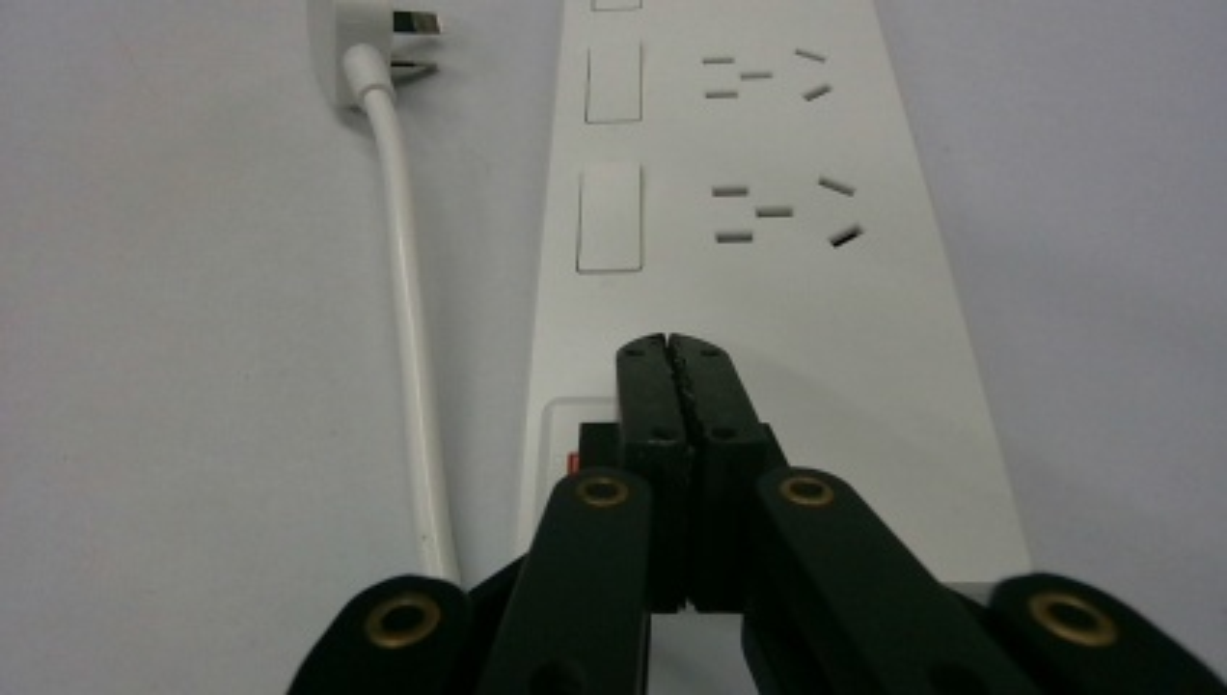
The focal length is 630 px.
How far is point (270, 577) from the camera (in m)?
0.130
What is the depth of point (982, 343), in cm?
14.6
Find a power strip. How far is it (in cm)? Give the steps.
Position in the image: (742, 236)
Opposite edges: (543, 264), (955, 301)
Span in pixels = sqrt((955 - 543)^2 + (301 - 264)^2) = 414 px
Physical span: about 8.3 cm
Distance from the camera = focal length * physical span / span in pixels = 630 * 8.3 / 414 = 12.6 cm
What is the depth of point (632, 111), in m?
0.153
